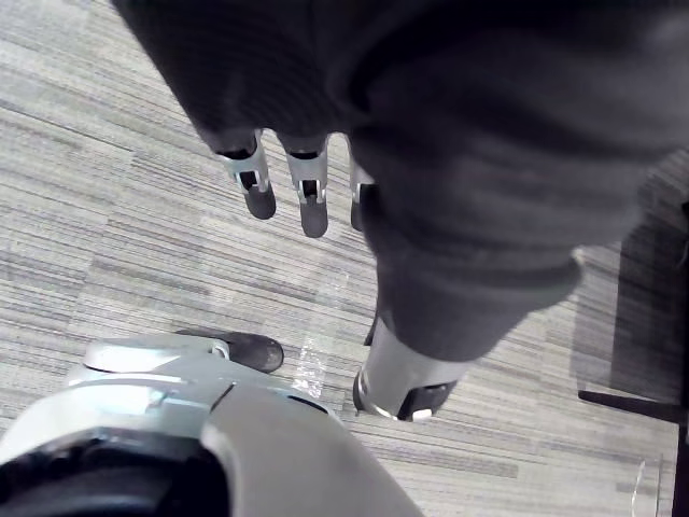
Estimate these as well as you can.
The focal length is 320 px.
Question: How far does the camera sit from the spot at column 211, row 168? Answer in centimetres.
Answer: About 54.9cm.

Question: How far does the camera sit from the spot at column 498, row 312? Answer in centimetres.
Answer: About 7.1cm.

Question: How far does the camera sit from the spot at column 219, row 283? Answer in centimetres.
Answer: About 53.8cm.

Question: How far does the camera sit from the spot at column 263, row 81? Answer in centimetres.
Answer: About 7.5cm.

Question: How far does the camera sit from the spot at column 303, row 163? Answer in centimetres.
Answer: About 15.2cm.

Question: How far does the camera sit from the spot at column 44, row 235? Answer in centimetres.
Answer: About 47.5cm.

